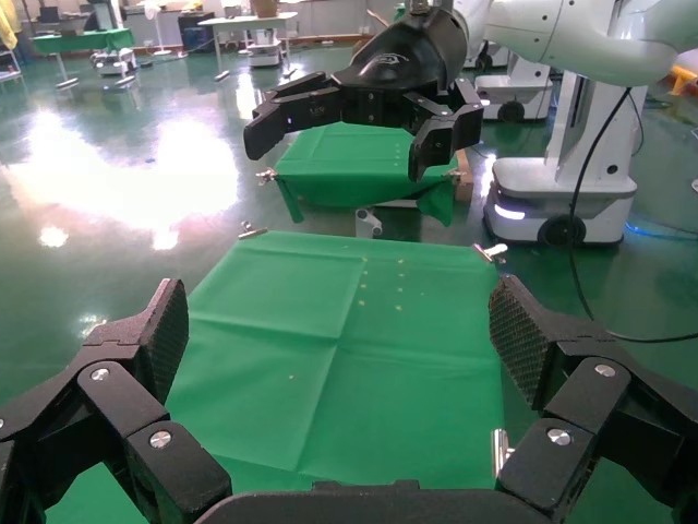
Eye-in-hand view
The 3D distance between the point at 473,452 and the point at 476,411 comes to 7.3 centimeters.
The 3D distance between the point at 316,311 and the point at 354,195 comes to 70.8 centimeters.
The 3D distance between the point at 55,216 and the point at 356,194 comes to 186.0 centimeters.
